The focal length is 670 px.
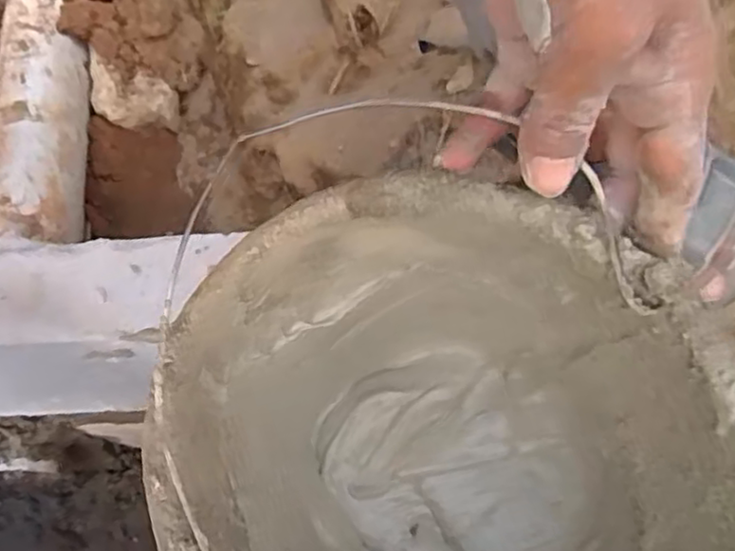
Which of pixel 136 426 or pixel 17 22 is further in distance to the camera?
pixel 17 22

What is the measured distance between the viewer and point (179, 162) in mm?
926

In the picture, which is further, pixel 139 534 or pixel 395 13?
pixel 139 534

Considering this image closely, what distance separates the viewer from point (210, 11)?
0.847m

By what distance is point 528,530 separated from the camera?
0.358m

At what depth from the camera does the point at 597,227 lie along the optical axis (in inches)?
10.14

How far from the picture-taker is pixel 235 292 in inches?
11.35

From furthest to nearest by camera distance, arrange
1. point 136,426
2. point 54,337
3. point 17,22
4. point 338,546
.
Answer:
1. point 17,22
2. point 136,426
3. point 54,337
4. point 338,546

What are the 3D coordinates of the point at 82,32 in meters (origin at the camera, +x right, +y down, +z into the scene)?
(-0.365, -0.304, 0.865)

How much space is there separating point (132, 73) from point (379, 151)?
15.35 inches

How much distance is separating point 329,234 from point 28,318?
25.0cm

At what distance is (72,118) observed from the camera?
83.7 cm

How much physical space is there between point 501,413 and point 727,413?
0.155 metres

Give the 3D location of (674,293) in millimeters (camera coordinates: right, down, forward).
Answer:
(103, 8, 236)

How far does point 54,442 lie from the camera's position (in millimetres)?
672

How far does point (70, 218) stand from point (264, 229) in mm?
597

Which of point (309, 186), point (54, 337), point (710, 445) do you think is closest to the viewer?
point (710, 445)

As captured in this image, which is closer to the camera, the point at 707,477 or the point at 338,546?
the point at 707,477

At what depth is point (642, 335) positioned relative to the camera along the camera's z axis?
10.26 inches

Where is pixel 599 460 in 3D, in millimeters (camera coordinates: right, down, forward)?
(119, 97, 348)

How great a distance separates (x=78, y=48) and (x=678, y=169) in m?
0.824

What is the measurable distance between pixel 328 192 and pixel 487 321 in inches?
4.78

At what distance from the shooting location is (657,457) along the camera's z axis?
291 mm
